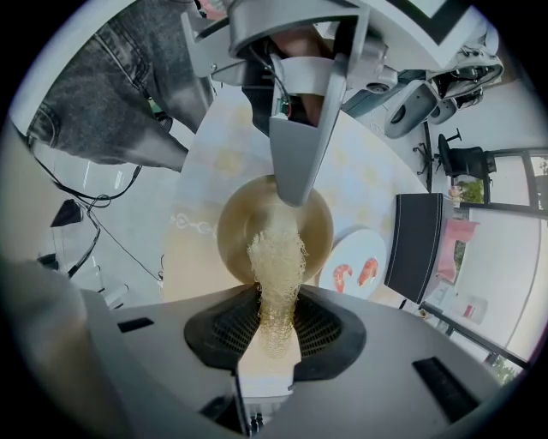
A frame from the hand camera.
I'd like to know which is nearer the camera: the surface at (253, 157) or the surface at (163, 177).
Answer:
the surface at (253, 157)
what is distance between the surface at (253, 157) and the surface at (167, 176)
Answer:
98.9 centimetres
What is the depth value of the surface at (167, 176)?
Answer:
74.7 centimetres
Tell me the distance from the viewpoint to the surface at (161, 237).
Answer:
78.2 centimetres
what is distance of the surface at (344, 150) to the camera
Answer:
18.2 centimetres
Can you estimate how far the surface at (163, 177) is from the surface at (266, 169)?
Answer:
101.9 centimetres
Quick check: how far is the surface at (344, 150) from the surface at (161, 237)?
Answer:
116.8 centimetres
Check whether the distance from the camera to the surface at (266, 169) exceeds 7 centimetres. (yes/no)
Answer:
yes
